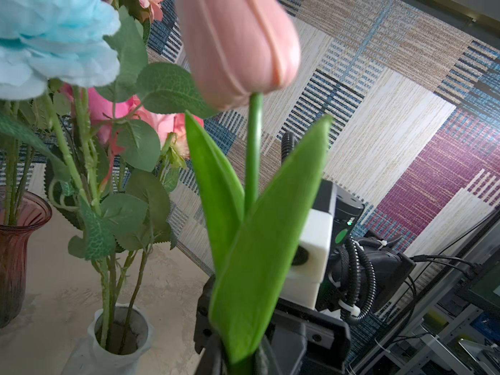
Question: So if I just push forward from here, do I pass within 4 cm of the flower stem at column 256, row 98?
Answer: no

